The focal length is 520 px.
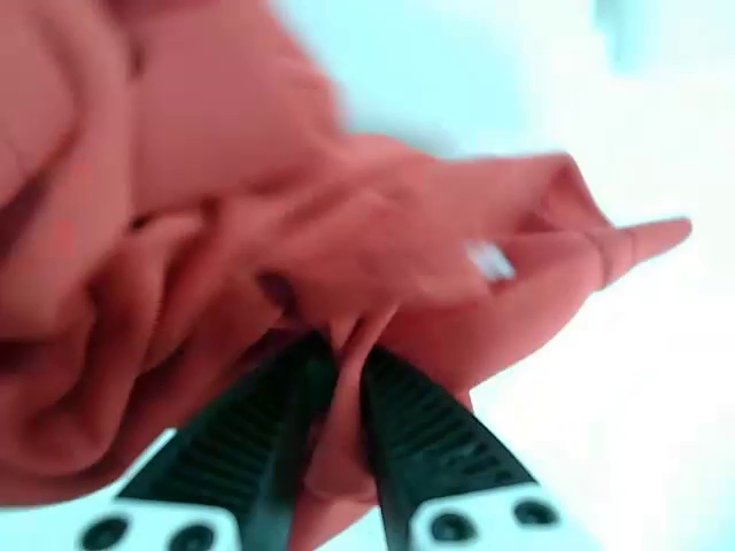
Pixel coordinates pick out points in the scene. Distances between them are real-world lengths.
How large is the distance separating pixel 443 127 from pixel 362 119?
0.022 meters

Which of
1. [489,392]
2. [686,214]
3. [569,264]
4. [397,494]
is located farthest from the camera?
[489,392]

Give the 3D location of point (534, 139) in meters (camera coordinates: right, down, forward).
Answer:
(0.046, -0.037, 0.142)

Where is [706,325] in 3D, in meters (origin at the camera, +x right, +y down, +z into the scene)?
(0.120, 0.018, 0.184)

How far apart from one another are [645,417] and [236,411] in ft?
0.580

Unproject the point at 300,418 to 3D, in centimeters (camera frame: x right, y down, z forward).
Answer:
(-1.4, 3.0, 10.9)

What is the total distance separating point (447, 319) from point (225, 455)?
0.203ft

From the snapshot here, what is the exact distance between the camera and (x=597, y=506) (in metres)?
0.238

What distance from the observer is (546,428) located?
207 mm

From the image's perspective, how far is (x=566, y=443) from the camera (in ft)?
0.699

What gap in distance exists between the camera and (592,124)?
0.141 metres

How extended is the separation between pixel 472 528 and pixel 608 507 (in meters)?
0.204

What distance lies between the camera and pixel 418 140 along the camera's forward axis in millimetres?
140

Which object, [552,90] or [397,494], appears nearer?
[397,494]

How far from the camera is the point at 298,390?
10.9 cm

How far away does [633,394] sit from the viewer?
200 millimetres

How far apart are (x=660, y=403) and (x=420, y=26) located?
17.0 centimetres

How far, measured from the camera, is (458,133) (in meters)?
0.140

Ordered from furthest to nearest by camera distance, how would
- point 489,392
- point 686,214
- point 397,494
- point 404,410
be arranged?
point 489,392
point 686,214
point 404,410
point 397,494

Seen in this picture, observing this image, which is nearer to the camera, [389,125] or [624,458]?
[389,125]

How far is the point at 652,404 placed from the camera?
204 millimetres
